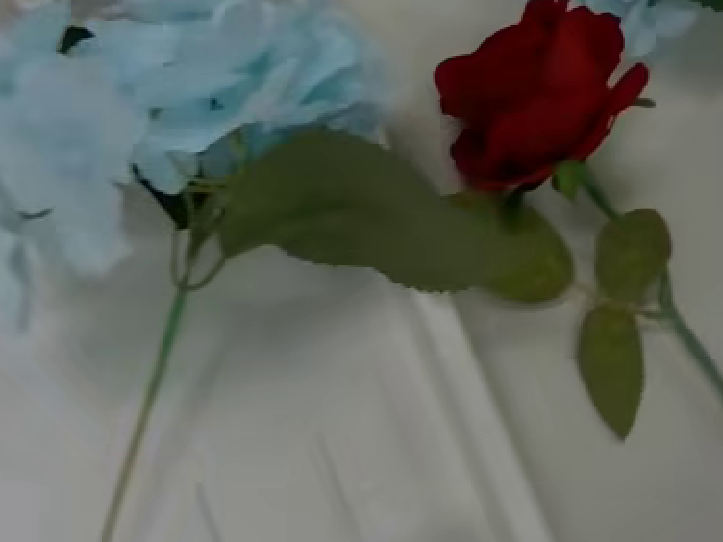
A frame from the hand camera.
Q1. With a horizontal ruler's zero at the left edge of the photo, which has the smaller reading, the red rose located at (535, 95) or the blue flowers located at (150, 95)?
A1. the blue flowers

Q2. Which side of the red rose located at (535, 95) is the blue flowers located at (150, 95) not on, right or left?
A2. right

